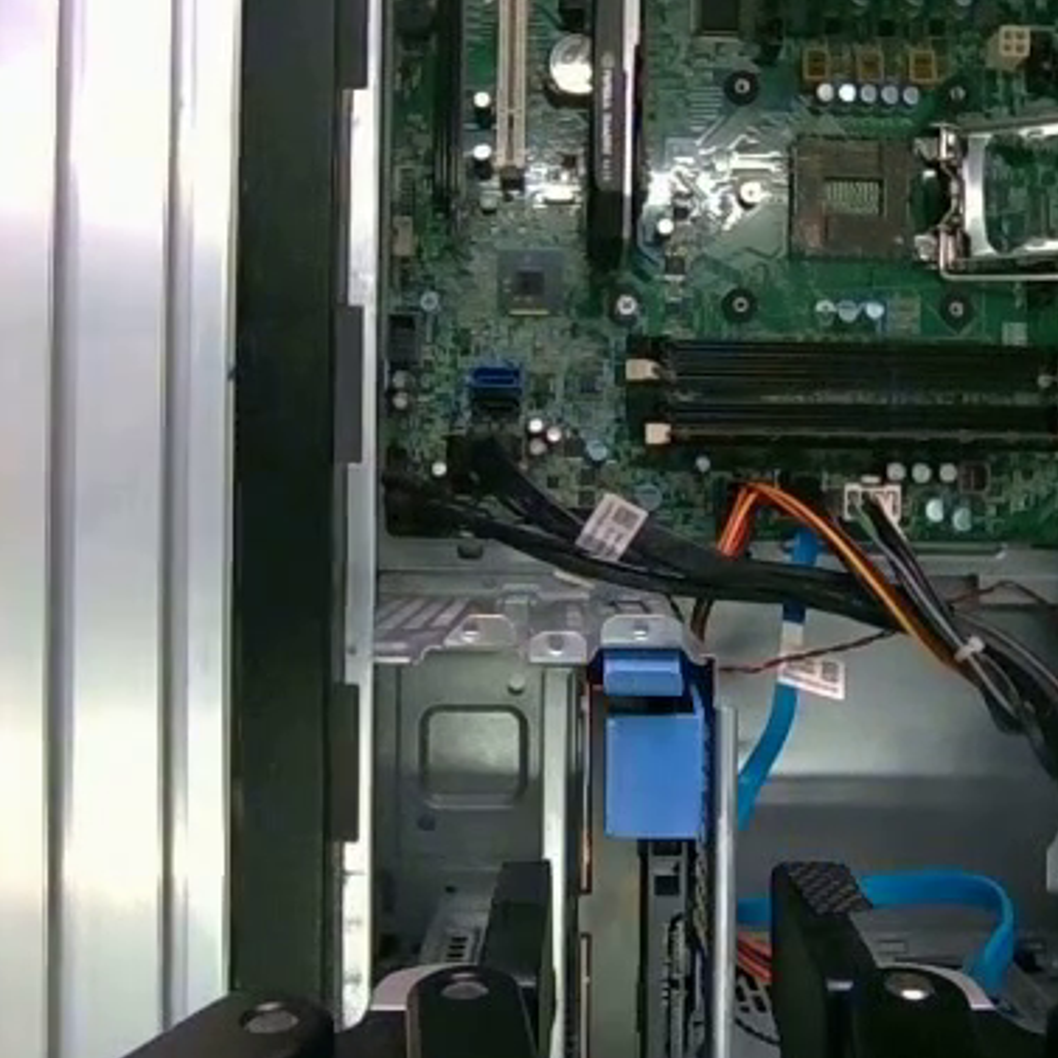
Query: Teleop here, how wide is the blue latch seen at [655, 731] so I can set the jaws (cm)? Leave out the unit.
Result: 2.1
Query: Estimate the camera's range to the motherboard seen at [688, 35]. [cm] Leave out the unit.
Result: 38.3
Query: The blue latch seen at [655, 731] is how far from the camera (cm)? Leave out the unit.
Result: 23.8
